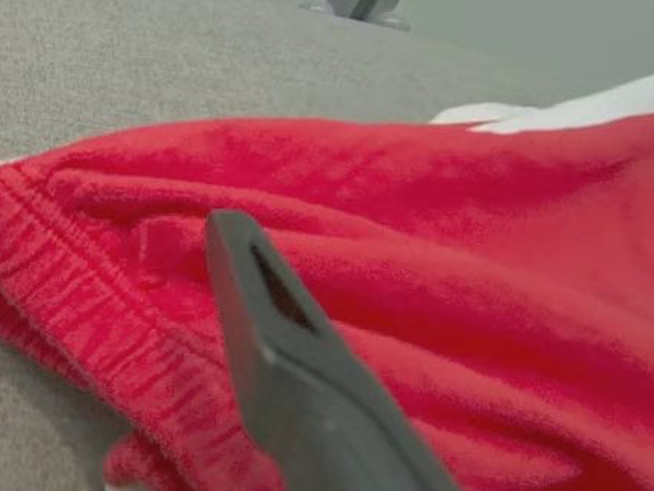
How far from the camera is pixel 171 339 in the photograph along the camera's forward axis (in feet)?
0.403

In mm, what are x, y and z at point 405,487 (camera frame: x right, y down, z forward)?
(6, 21, 73)

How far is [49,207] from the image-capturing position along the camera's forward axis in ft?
0.404

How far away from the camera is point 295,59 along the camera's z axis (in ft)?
0.913

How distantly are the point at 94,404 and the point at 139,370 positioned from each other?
0.085 feet

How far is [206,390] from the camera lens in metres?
0.119

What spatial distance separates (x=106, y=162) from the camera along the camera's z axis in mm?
130

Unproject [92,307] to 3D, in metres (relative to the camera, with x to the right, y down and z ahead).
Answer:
(-0.039, 0.011, 0.123)

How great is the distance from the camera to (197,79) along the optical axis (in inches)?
9.35

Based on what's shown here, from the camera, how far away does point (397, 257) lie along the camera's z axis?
0.455 feet

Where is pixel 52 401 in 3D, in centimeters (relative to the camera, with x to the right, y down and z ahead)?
(-5.1, 3.0, 13.6)

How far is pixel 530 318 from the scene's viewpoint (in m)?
0.140

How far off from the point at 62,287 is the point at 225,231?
40mm

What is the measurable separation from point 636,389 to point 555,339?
15 millimetres

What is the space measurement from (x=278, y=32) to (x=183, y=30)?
4.6 centimetres

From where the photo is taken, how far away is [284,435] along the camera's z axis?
0.084 metres
